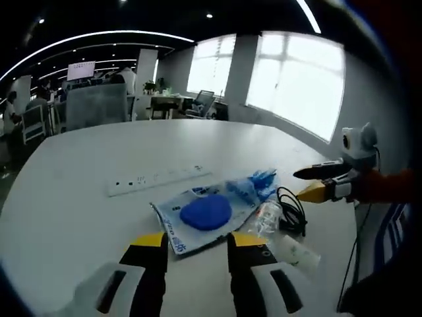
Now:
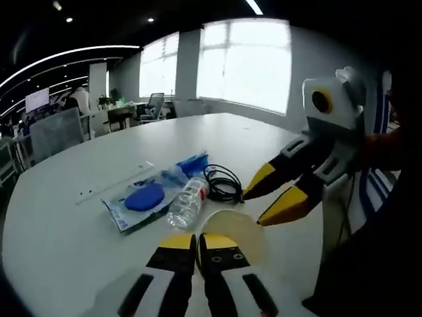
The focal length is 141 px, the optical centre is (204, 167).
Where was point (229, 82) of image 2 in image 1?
[280, 96]
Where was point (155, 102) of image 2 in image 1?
[203, 99]
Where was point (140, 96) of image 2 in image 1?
[188, 90]
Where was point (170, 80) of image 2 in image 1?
[221, 81]
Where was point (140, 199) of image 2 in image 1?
[202, 213]
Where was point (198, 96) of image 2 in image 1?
[247, 103]
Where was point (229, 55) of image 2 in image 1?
[285, 69]
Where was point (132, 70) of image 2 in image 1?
[183, 63]
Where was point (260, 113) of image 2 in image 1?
[306, 135]
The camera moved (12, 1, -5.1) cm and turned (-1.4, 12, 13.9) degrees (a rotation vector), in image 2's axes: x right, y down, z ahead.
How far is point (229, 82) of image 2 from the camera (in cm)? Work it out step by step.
Same point in image 1: (280, 96)
Lens distortion: too large to triangulate
Estimated depth ≈ 211.8 cm
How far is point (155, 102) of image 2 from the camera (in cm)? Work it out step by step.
Same point in image 1: (203, 99)
Lens distortion: too large to triangulate
Estimated depth ≈ 248.6 cm
